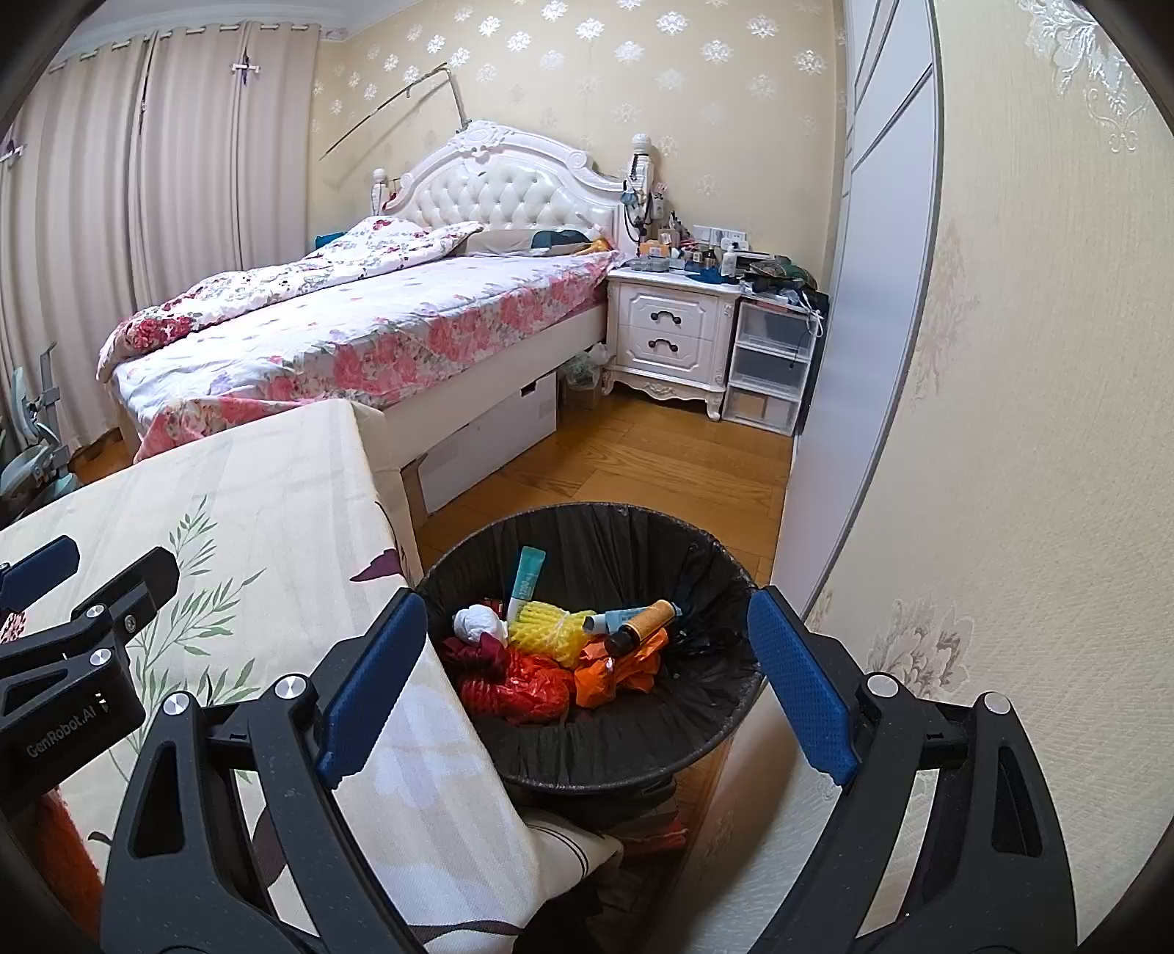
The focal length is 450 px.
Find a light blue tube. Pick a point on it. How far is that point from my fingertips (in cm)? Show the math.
Where the fingertips would meet: pixel (593, 599), depth ≈ 12.9 cm
Light blue tube: pixel (532, 558), depth ≈ 41.6 cm
Ahead = object depth - fingertip depth = 41.6 - 12.9 = 28.7 cm
Right of the fingertips ≈ -5.4 cm
Down from the fingertips ≈ 4.2 cm
Total distance = sqrt(ahead^2 + right^2 + down^2) = sqrt(28.7^2 + (-5.4)^2 + 4.2^2) = 29.5 cm
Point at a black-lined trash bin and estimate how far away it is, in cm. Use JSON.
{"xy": [609, 555], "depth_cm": 41.6}
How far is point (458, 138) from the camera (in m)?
1.96
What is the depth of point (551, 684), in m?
0.32
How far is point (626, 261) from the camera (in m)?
1.81
